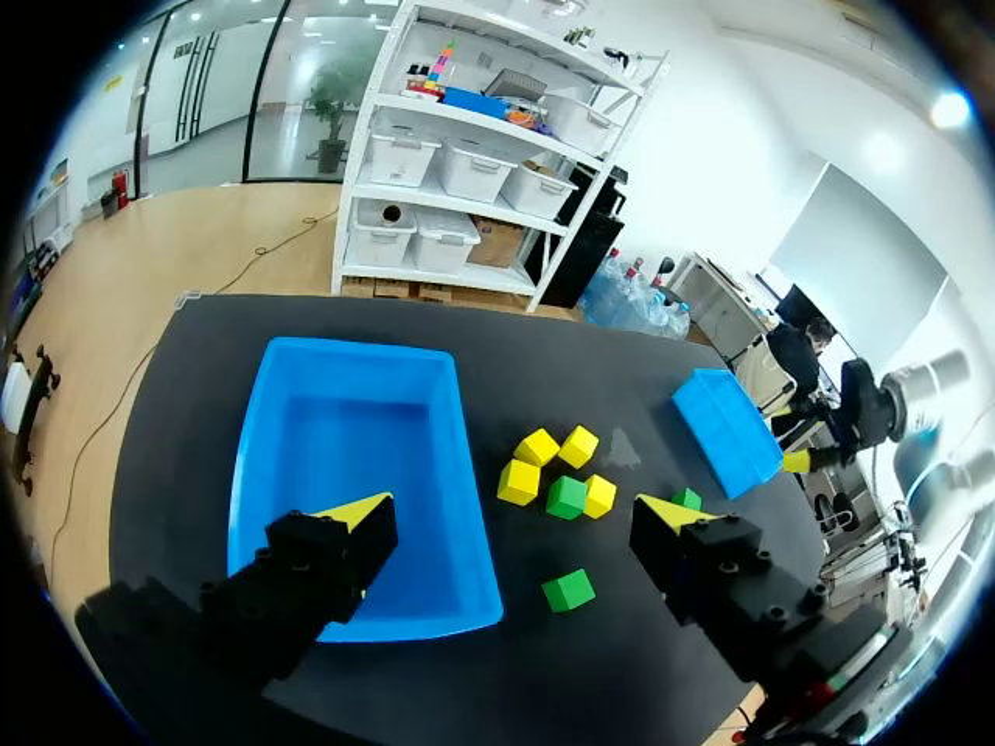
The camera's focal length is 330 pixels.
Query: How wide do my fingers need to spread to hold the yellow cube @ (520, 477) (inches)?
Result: Something like 1.4 inches.
